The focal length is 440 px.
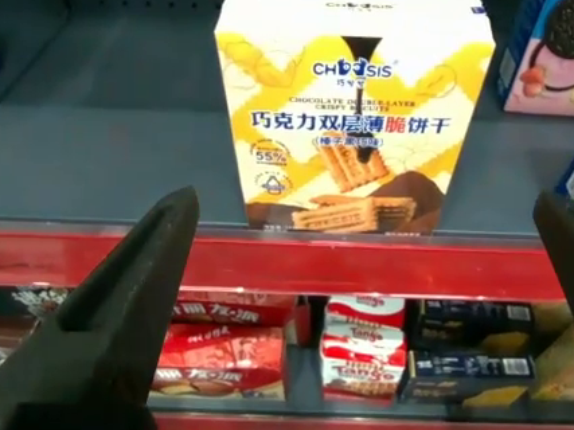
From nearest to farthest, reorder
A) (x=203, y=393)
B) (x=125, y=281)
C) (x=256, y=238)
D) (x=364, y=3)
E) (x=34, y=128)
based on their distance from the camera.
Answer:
1. (x=125, y=281)
2. (x=364, y=3)
3. (x=256, y=238)
4. (x=34, y=128)
5. (x=203, y=393)

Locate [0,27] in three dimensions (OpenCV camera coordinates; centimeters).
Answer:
(-26.8, -17.8, 44.5)

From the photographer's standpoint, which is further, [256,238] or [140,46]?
[140,46]

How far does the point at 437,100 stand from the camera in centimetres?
16.6

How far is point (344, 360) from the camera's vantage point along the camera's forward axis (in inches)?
17.42

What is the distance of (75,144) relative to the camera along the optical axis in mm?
331

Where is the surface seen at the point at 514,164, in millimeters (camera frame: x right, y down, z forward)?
(154, -34, 282)

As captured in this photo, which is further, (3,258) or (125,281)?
(3,258)

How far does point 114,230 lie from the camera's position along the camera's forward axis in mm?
274

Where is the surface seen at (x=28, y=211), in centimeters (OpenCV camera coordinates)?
(-16.0, -0.2, 29.3)

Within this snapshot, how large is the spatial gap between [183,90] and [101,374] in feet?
1.07

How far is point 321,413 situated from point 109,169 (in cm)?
37.2

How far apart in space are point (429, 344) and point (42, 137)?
0.43 m

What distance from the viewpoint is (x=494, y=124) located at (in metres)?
0.31

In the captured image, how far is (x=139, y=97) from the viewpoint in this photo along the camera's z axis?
365 millimetres

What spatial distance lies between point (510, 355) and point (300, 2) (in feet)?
1.50

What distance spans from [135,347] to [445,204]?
0.722 ft

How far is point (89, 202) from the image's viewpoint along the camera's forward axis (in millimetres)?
294

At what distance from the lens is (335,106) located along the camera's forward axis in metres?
0.17

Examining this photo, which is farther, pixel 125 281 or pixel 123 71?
pixel 123 71

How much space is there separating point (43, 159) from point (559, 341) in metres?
0.52

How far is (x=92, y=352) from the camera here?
74 millimetres

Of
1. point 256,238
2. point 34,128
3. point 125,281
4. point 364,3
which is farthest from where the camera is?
point 34,128
